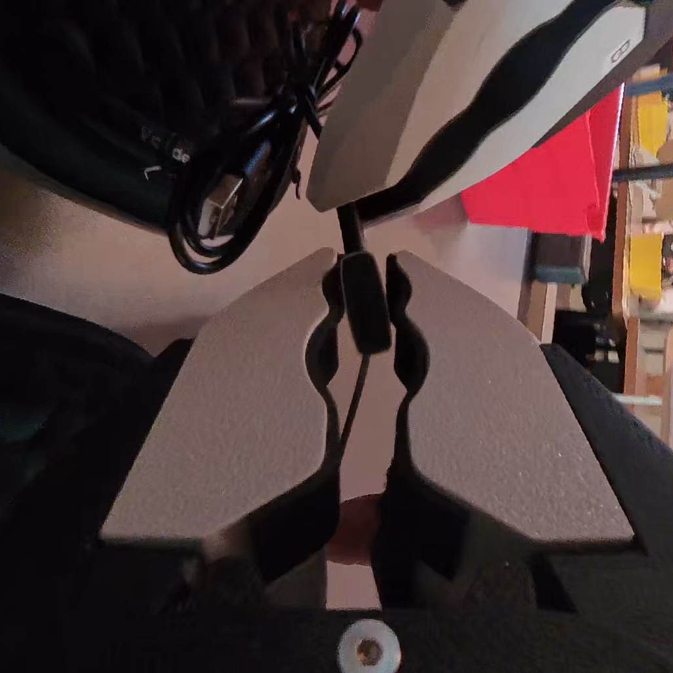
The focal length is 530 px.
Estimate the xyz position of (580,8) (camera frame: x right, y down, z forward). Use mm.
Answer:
(57, -77, 113)

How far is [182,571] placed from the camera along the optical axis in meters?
0.065

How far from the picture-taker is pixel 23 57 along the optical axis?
0.124 metres

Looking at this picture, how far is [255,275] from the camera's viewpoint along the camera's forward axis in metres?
0.221

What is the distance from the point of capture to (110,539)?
6.8 cm

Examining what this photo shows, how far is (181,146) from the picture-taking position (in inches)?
6.29

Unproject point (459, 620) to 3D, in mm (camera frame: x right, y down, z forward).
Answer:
(12, 28, 55)

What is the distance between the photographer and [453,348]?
9.3 centimetres

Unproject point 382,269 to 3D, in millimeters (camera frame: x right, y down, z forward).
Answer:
(28, -41, 307)

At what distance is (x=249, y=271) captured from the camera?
0.217 meters

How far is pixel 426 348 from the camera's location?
9.4cm

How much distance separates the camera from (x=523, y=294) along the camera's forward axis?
58.8 cm
